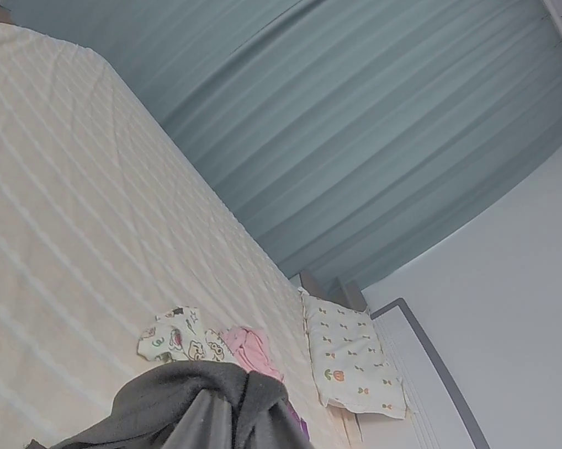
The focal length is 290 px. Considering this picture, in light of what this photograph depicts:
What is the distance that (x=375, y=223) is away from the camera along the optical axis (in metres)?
1.760

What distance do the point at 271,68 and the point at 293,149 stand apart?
0.460 meters

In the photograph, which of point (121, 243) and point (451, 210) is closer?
point (121, 243)

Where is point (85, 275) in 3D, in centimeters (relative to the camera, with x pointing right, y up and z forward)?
(-34.3, -8.8, 42.7)

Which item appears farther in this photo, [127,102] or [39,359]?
[127,102]

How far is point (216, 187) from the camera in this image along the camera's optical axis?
1.655 m

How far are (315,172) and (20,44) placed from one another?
147.5 centimetres

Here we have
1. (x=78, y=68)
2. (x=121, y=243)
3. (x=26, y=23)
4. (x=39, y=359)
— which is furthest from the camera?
(x=26, y=23)

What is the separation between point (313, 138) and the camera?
1.585 meters

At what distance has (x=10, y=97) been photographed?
46.1cm

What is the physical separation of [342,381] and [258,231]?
1.021 meters

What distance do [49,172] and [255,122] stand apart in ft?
3.983

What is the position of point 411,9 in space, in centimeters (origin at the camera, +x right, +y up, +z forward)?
(77.4, 121.4, 136.0)

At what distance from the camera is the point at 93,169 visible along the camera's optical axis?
0.625 metres

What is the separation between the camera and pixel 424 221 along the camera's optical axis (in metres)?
1.762

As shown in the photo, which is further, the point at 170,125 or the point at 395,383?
the point at 170,125

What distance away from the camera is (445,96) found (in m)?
1.511

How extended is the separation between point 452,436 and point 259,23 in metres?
2.042

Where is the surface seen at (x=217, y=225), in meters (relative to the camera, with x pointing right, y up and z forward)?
(-0.254, -0.002, 1.134)

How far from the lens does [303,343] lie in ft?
3.659

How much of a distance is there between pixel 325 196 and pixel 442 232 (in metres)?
0.825

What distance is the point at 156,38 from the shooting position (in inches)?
54.69

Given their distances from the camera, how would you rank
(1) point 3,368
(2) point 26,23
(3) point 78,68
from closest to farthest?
1. (1) point 3,368
2. (3) point 78,68
3. (2) point 26,23
